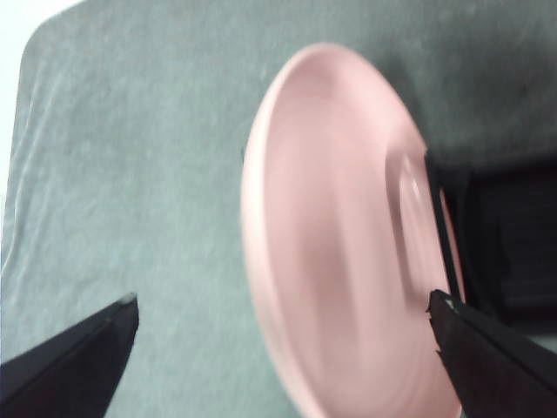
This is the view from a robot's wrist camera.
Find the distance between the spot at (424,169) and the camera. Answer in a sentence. The depth is 25.1 centimeters.
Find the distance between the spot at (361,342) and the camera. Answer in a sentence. The depth is 21.5 centimeters.
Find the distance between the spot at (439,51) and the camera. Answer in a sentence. The depth is 32.6 centimeters.
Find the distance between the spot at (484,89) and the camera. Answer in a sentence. The depth is 30.4 centimeters.
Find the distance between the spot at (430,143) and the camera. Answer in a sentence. The depth is 31.3 centimeters.
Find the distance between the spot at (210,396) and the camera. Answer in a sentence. The depth is 34.4 centimeters.
